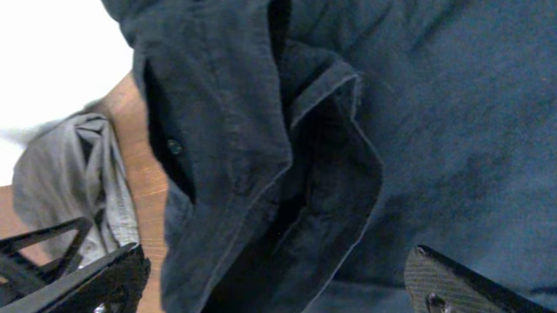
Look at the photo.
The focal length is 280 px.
If only the left half of the picture were kept, would the part of the grey garment at (x=70, y=186) be cropped out?
[a] yes [b] no

b

Which way should the grey garment at (x=70, y=186) slide to reach the nearer side edge of the photo, right or left?
[a] left [b] right

a

